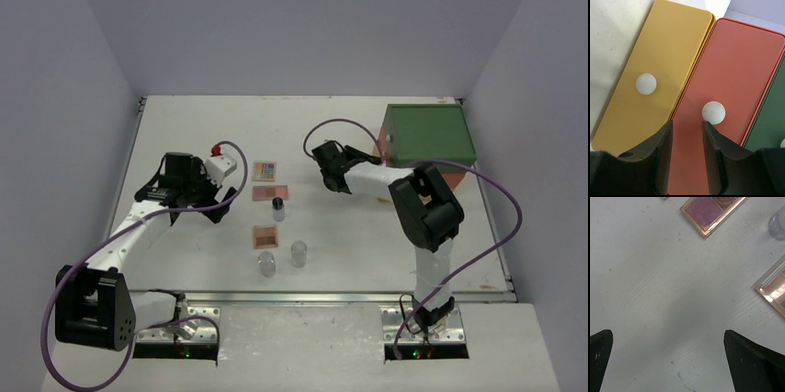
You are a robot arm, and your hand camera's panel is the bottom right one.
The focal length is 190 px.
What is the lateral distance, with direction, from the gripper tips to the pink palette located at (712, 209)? 5.1 centimetres right
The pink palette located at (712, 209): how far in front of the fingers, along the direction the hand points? 15.5 centimetres
